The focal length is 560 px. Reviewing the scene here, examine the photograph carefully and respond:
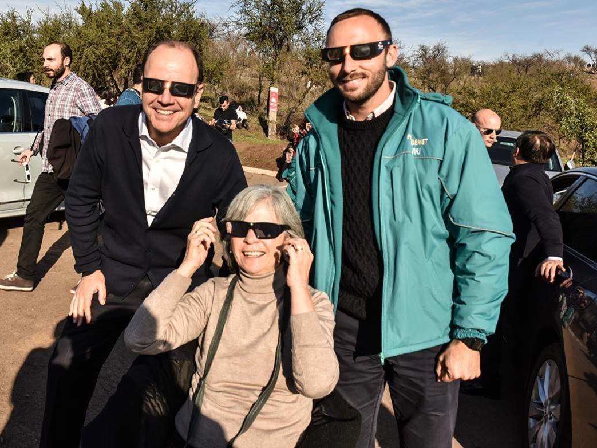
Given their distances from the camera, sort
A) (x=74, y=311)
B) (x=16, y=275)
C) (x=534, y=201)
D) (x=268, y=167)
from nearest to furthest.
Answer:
(x=74, y=311)
(x=534, y=201)
(x=16, y=275)
(x=268, y=167)

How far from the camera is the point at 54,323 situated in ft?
15.2

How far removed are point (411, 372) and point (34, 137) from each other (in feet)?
20.1

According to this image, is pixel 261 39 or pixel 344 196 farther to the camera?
pixel 261 39

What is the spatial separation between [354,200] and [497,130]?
11.7 ft

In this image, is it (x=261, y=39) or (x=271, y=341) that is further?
(x=261, y=39)

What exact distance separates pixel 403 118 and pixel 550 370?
194 cm

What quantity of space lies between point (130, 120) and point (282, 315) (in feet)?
3.78

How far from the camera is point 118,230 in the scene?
266cm

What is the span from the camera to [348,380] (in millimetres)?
2362

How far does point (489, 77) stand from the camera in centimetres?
2475

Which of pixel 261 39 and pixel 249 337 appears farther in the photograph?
pixel 261 39

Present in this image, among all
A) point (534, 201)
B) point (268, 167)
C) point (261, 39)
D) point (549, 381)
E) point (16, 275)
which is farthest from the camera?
point (261, 39)

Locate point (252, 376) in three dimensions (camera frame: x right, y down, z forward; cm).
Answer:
(-19, 62, 230)

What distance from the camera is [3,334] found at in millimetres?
4344

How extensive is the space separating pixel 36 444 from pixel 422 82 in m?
27.2

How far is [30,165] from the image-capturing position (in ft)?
22.5

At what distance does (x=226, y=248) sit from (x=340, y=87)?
0.89m

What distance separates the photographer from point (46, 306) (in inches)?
196

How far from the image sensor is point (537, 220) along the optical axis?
12.1ft

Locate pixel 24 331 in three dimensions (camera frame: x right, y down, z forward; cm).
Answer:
(-214, 84, 442)

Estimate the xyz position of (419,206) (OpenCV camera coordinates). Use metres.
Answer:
(0.45, -0.06, 2.07)

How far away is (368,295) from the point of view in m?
2.23
